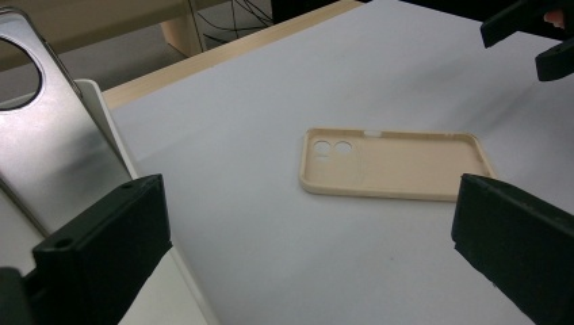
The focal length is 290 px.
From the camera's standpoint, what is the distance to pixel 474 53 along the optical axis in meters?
0.42

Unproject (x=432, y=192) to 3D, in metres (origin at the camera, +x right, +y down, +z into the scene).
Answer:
(0.124, 0.026, 0.250)

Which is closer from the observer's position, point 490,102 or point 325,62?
point 490,102

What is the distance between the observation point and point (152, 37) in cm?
222.2

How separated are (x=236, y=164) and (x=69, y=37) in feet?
5.04

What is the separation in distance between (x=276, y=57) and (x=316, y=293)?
1.158 ft

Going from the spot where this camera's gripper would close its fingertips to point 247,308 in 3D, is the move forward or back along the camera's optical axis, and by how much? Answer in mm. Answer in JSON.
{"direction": "forward", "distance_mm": 85}

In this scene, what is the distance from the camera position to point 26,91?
1.79 meters

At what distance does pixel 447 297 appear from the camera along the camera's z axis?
197mm

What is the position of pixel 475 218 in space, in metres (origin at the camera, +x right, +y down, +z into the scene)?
(0.053, 0.016, 0.082)

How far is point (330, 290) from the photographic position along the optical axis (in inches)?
8.02

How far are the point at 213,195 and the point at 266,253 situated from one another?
7.7cm

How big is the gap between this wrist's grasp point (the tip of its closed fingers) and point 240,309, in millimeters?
131

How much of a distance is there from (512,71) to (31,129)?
526 mm

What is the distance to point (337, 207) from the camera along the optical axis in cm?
25.2

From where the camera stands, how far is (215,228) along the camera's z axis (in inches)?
9.57

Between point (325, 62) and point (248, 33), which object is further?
point (248, 33)

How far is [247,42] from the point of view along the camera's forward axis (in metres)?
0.55

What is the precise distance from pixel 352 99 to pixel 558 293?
1.046ft

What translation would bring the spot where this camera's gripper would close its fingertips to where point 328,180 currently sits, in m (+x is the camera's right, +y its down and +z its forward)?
(0.029, 0.009, 0.157)

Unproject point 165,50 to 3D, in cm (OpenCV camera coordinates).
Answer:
(-84.7, -78.7, 205.1)

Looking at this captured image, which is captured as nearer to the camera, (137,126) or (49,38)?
(137,126)

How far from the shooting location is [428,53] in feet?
1.40

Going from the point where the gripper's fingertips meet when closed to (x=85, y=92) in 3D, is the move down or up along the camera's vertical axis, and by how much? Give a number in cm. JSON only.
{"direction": "up", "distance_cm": 6.5}

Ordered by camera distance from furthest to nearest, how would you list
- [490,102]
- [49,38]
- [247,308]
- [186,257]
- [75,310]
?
[49,38] → [490,102] → [186,257] → [247,308] → [75,310]

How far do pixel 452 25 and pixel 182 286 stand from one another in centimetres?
55.3

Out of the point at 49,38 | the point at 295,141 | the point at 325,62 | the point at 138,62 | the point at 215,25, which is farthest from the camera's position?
the point at 215,25
